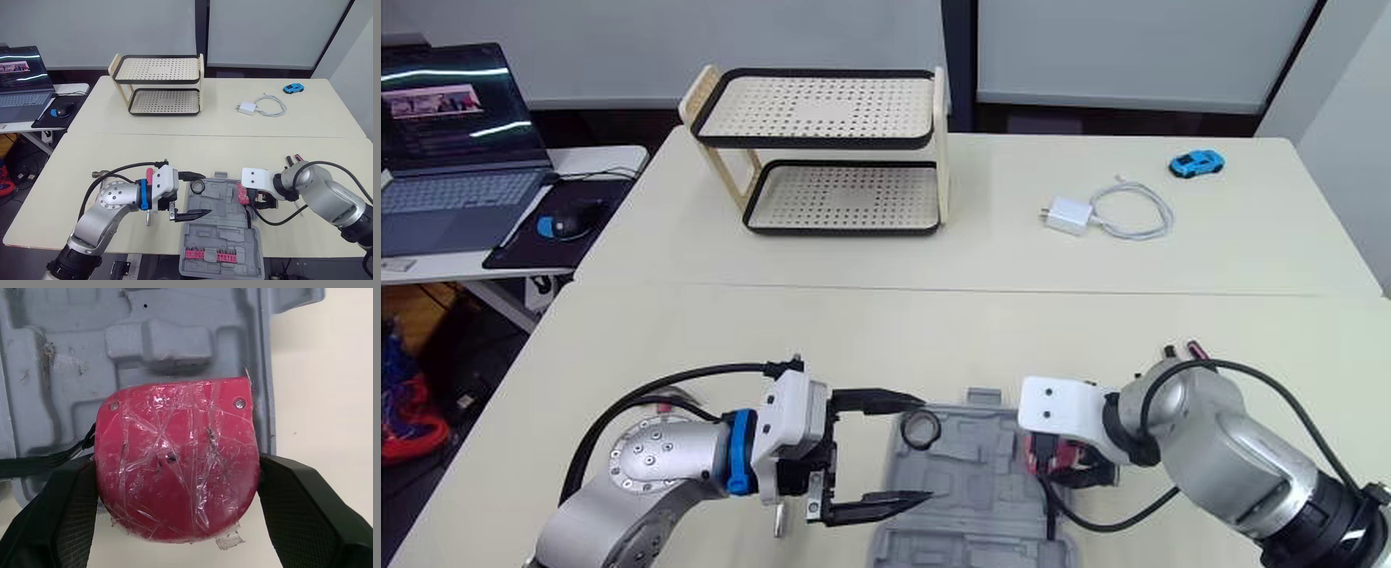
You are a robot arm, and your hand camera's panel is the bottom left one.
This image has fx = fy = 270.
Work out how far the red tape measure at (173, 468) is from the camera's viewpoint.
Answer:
8.7 cm
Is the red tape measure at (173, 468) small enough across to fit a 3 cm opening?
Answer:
no
